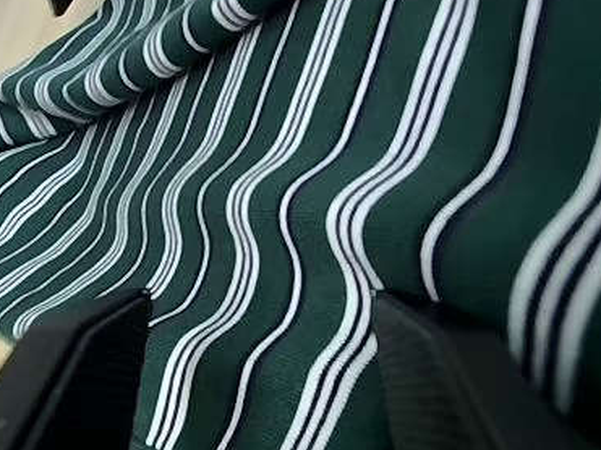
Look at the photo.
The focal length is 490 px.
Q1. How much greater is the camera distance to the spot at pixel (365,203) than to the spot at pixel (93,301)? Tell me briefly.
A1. Just about 0.036 meters.

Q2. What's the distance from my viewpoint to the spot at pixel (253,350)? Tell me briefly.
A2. Roughly 0.123 meters.

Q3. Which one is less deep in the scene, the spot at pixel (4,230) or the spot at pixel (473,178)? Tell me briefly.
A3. Looks like the spot at pixel (473,178).

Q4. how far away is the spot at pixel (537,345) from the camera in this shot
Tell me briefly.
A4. Depth: 0.088 meters.

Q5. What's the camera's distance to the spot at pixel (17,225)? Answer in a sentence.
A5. I'd say 0.262 meters.

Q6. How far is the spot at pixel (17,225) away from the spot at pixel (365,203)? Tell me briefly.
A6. Around 0.227 meters.

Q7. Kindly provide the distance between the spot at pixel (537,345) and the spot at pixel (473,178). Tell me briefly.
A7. Looks like 0.035 meters.

